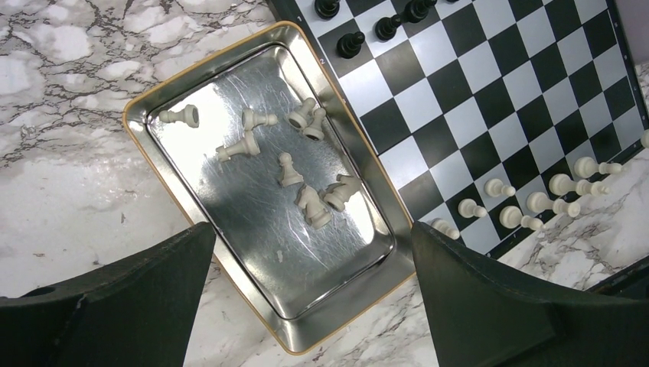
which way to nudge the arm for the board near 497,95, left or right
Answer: Right
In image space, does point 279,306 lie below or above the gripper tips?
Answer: Below
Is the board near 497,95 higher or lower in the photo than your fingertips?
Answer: Higher
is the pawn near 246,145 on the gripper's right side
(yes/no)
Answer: No
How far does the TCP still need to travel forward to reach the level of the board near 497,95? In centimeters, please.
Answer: 15.1 centimeters
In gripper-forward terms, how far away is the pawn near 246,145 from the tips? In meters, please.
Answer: 0.092 meters
